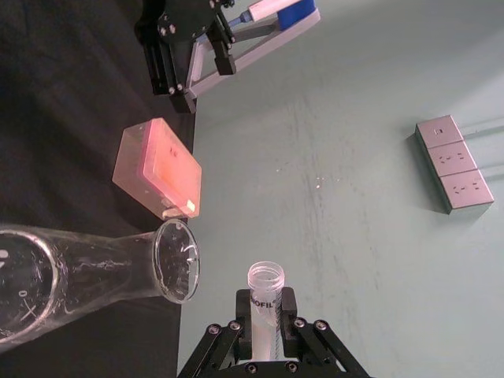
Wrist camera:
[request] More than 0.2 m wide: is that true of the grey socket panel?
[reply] No
